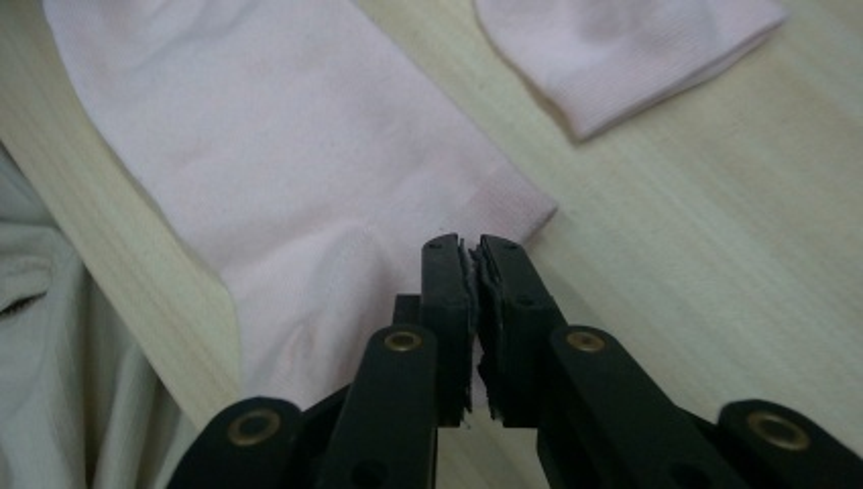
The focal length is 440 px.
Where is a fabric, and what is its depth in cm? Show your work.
Position in the image: (306, 159)
Opposite edges: (163, 211), (416, 70)
Size in the image = √((416 − 163)² + (211 − 70)²) = 290 px
True size ≈ 8.6 cm
Distance = focal length × true size / size in the image = 440 × 8.6 / 290 = 13.0 cm
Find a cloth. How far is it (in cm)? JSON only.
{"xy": [609, 56], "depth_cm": 12.4}
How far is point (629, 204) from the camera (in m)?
0.121
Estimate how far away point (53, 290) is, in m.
0.163
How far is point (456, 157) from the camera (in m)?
0.126
